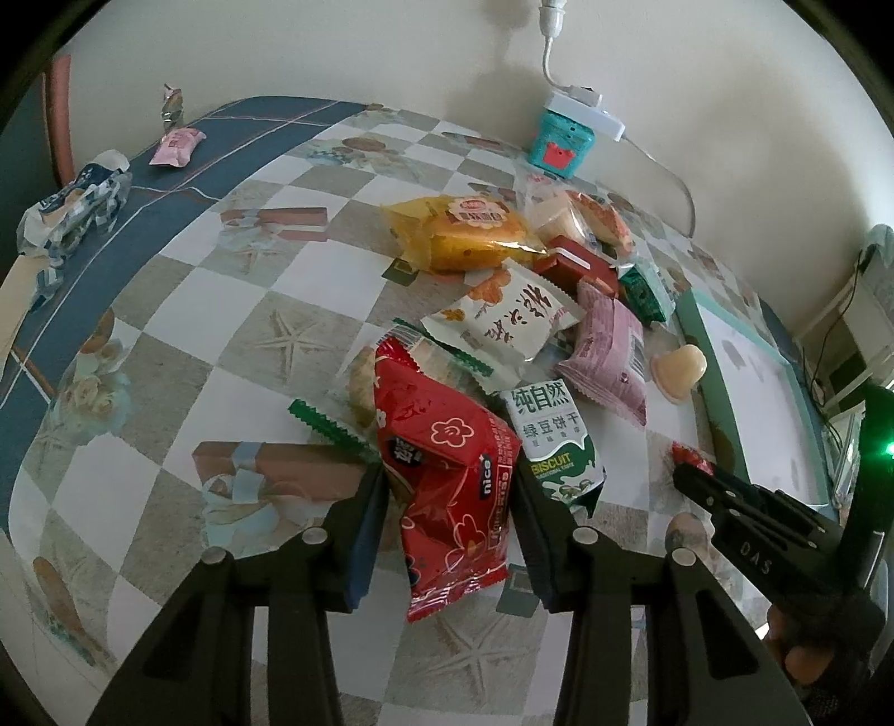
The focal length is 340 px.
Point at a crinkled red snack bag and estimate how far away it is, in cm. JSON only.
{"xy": [445, 447], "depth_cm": 9.8}
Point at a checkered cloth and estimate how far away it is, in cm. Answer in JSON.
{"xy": [206, 349], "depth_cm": 15.6}
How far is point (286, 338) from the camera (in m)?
0.17
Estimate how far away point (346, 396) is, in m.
0.17
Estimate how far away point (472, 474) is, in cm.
9.6
